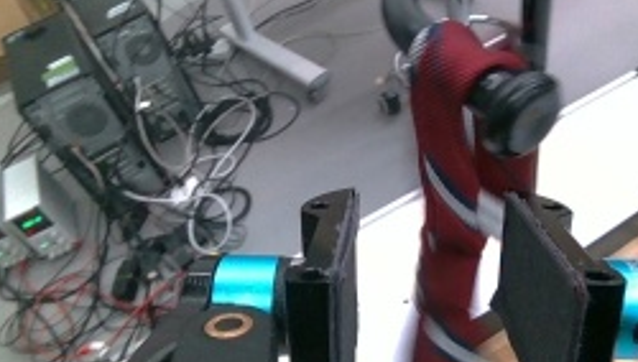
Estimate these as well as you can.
### What's the z-distance of the spot at pixel 399,115 from the camera, in m?
Somewhere near 1.43 m.

### Say whether the spot at pixel 613,169 is located less than 0.7 m from the camera that shot this. Reply YES or NO.
YES.

### How far does the spot at pixel 26,314 lie from the point of view of this shot, in m?
About 1.30 m.

### From where the camera stands, is the spot at pixel 174,156 or the spot at pixel 98,294 closer?
The spot at pixel 98,294 sits closer.

